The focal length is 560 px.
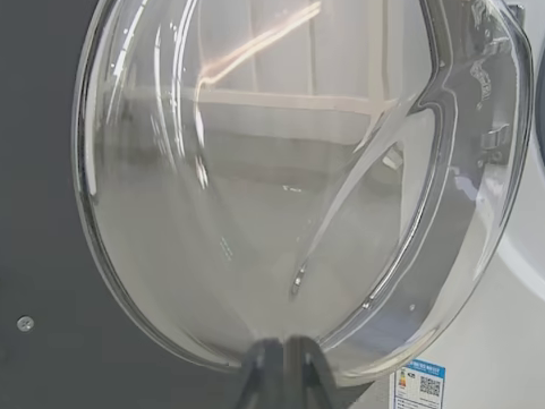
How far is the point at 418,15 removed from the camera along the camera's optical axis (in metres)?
0.313

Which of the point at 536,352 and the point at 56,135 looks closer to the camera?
the point at 56,135

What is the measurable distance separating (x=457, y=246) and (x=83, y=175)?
0.234 metres

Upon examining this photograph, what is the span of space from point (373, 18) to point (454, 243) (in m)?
0.151

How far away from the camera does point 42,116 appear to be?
22.2 cm

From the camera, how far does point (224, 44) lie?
25.3 centimetres

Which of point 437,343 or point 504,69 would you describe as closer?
point 504,69

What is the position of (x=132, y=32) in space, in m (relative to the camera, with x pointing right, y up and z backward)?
(-0.057, 0.069, -0.233)

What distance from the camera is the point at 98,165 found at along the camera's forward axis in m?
0.241

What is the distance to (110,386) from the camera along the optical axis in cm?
26.6

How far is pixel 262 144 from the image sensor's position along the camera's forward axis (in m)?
0.275

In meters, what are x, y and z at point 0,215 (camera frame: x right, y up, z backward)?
(-0.105, -0.005, -0.218)

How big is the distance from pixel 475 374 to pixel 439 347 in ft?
0.163

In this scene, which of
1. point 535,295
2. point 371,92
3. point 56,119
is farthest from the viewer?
point 535,295

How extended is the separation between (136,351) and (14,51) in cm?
14.6

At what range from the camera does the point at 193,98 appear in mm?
249

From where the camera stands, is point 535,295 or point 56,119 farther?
point 535,295

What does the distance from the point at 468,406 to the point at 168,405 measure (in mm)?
454

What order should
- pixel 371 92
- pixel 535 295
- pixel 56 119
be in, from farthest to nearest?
pixel 535 295 → pixel 371 92 → pixel 56 119

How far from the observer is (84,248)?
246 millimetres

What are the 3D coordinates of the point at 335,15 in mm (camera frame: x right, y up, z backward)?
(32, 94, -284)

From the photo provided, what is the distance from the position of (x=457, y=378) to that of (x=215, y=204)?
467mm

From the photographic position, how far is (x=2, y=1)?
0.665ft
